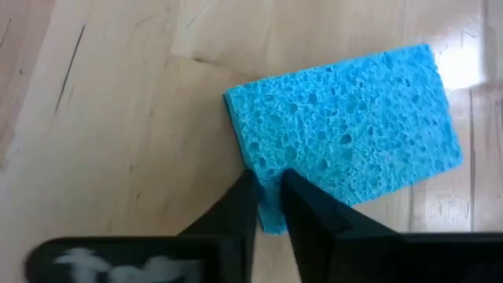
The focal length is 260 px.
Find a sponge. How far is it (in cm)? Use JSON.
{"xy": [345, 125], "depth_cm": 10.8}
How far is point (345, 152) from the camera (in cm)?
10.6
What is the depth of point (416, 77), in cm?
12.1
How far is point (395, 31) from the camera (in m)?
0.143
